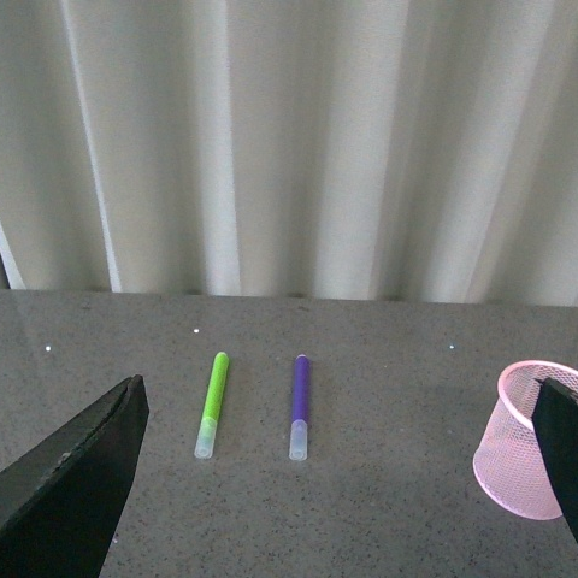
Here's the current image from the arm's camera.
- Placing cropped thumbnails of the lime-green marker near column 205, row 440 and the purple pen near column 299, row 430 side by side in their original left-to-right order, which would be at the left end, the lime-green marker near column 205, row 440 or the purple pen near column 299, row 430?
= the lime-green marker
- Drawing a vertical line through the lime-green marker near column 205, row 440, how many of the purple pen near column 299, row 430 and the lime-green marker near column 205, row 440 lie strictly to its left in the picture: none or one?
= none
